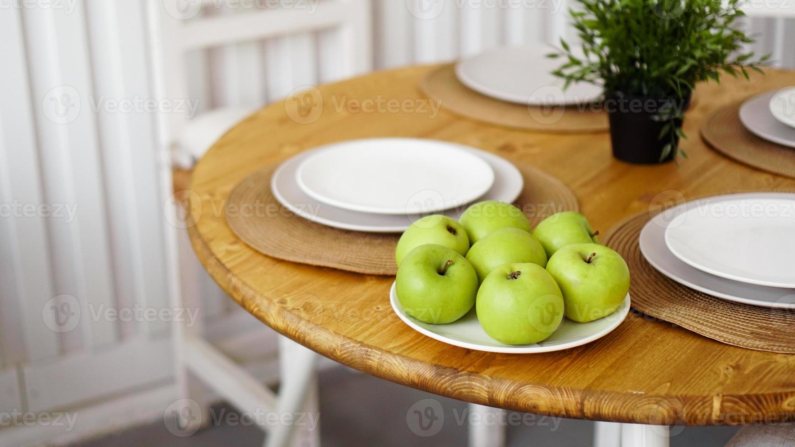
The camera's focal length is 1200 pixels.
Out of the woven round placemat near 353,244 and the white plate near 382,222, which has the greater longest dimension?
woven round placemat
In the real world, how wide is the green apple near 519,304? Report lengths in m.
0.07
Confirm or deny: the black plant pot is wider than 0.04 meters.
yep
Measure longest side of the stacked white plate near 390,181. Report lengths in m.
0.28
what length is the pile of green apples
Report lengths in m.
0.21
